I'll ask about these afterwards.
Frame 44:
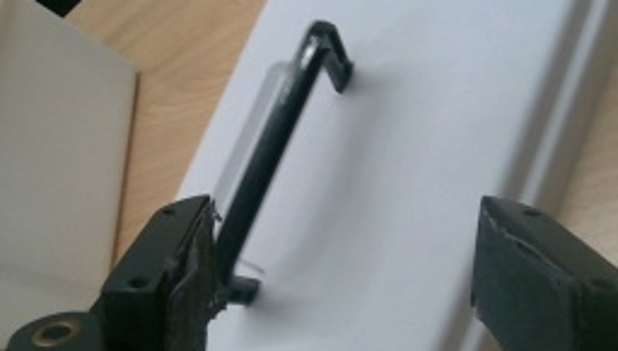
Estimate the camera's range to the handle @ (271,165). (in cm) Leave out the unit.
18.0
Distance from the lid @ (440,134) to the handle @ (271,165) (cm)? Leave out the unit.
5.9
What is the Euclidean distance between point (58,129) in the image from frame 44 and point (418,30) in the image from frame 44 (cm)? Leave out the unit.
26.2
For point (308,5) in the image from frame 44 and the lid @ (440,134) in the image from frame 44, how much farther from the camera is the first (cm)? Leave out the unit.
8.6
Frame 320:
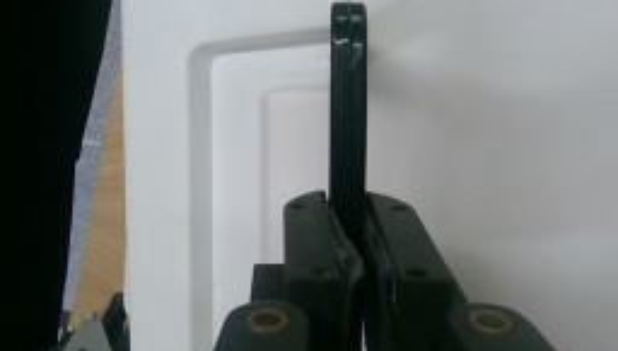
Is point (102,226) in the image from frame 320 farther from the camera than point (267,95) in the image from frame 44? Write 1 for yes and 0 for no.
1
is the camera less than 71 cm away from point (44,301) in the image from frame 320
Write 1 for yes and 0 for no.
0
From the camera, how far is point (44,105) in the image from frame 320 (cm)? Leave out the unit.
116.7
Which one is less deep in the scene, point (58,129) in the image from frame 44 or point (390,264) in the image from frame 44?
point (390,264) in the image from frame 44
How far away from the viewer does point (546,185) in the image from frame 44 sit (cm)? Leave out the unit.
16.4
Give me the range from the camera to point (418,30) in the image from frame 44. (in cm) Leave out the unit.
20.8
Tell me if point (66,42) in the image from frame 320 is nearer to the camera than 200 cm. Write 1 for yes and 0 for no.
1
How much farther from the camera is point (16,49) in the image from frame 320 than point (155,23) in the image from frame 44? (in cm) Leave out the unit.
62.2
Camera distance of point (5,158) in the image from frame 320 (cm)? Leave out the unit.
110.3
